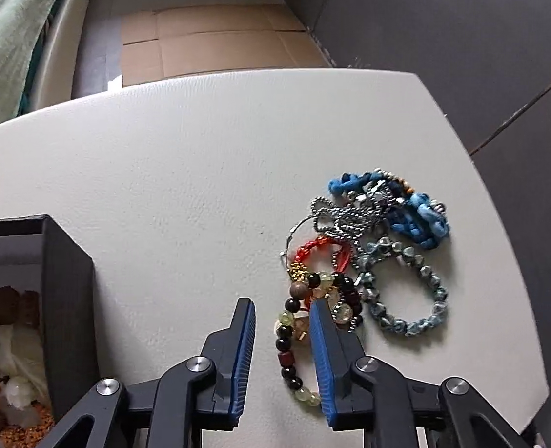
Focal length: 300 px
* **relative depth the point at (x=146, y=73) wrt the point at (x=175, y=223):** 594 millimetres
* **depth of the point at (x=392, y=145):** 219 millimetres
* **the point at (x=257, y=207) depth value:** 174 millimetres
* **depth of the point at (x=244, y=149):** 186 millimetres
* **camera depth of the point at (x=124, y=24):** 827 millimetres
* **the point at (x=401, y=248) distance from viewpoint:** 180 millimetres
